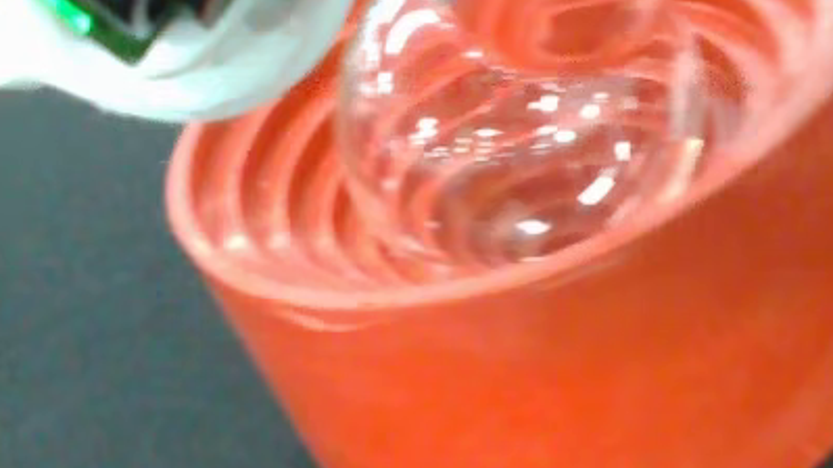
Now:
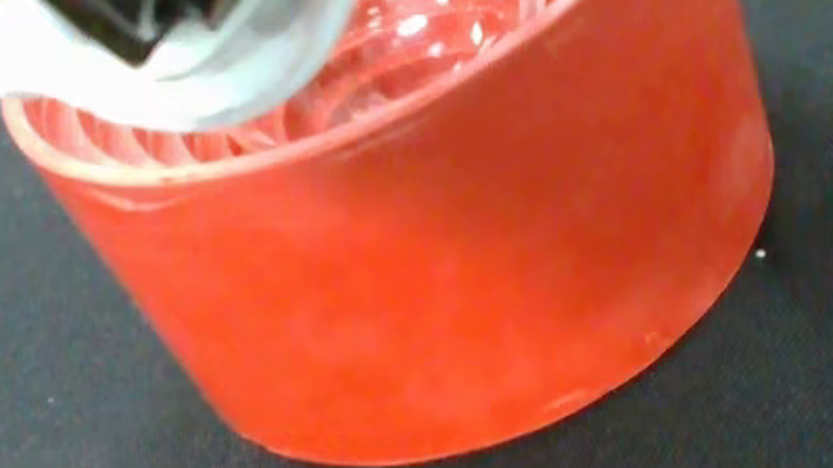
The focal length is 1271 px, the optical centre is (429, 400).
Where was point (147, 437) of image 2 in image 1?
out of view
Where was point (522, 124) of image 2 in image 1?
[712, 252]
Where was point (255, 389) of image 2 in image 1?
out of view
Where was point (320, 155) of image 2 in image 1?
[519, 283]
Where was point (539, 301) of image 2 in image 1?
[708, 418]
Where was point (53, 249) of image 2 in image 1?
[162, 337]
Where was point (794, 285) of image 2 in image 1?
out of view
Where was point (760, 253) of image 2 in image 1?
out of view
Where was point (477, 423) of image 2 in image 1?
out of view
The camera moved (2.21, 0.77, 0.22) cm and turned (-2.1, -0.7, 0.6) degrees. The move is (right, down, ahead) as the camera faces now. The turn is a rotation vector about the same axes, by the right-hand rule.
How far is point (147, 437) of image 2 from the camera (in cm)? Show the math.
Same point in image 1: out of view, so can't triangulate
Depth ≈ 19.1 cm
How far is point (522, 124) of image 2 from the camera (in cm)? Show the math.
Same point in image 1: (712, 252)
Lens distortion: small
Without the rotation = (712, 252) rotated by (2.1, 0.7, -0.6) degrees = (728, 201)
Disparity in x = 728 − 522 = 206 px
Pixels from centre = 728 − 429 = 299 px
Depth = (focal length × move right − pixels from centre × move ahead) / disparity = (1271 × 2.21 − 299 × 0.22) / 206 = (2808.91 − 65.78) / 206 = 2743.13 / 206 = 13.3 cm
